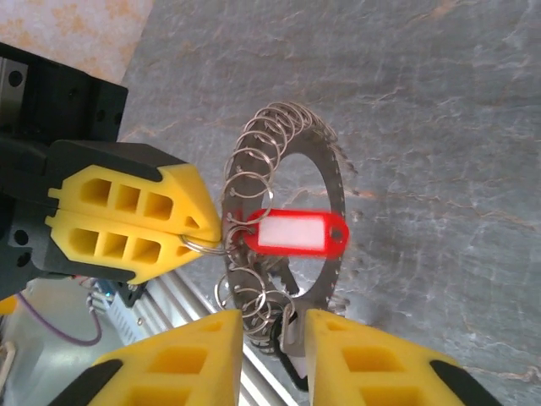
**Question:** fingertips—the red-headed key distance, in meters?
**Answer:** 0.061

